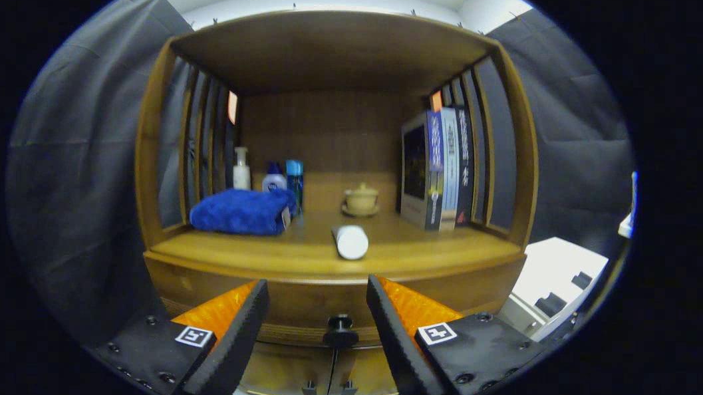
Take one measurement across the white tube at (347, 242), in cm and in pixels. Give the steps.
Actual size ≈ 4.4 cm
Opposite edges: (335, 246), (367, 238)
Apparent size = √((367 − 335)² + (246 − 238)²) = 33 px
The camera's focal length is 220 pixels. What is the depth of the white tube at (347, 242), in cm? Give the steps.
Depth = focal length × actual size / apparent size = 220 × 4.4 / 33 = 29.3 cm
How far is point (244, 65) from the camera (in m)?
0.373
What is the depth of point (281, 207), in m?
0.401
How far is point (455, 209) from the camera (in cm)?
37.2
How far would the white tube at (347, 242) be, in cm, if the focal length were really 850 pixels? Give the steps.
Depth = focal length × actual size / apparent size = 850 × 4.4 / 33 = 113.3 cm
